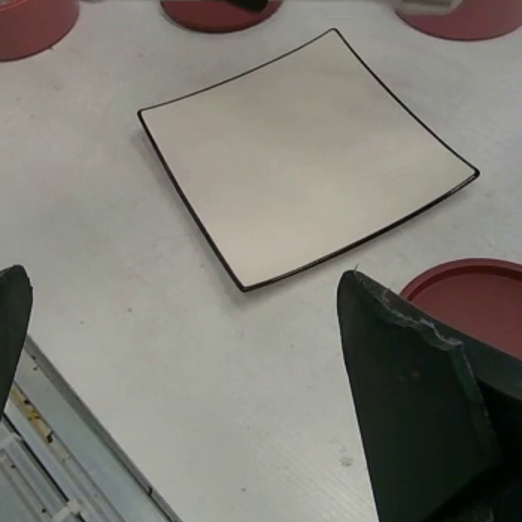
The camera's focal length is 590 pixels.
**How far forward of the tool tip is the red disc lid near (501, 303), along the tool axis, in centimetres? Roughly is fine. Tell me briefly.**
Looks like 14 cm.

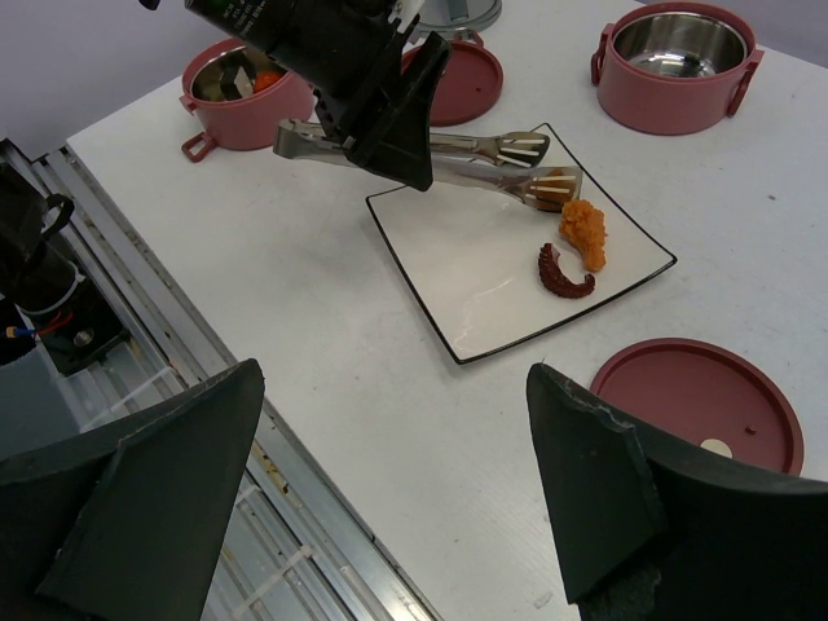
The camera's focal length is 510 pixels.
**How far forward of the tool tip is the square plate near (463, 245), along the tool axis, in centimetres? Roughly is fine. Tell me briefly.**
Looks like 28 cm.

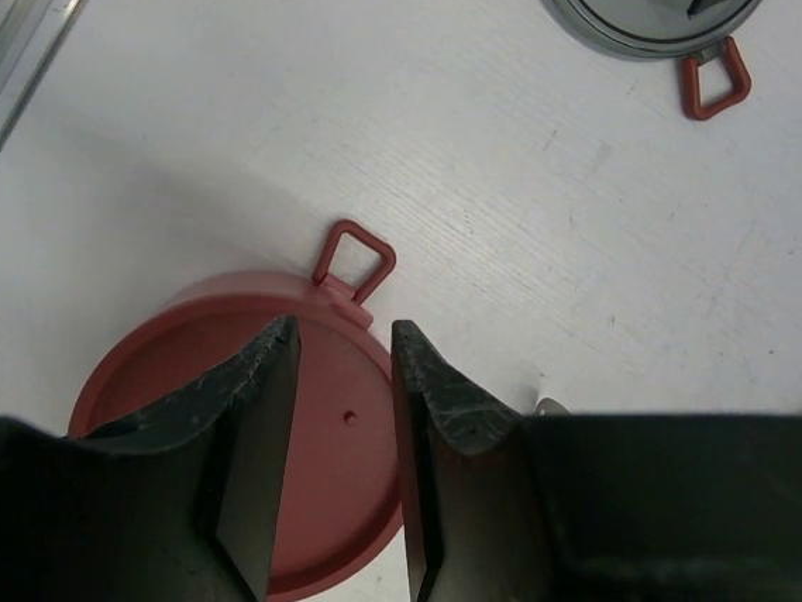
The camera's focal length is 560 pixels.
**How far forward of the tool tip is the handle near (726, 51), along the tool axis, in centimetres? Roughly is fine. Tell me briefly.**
Looks like 20 cm.

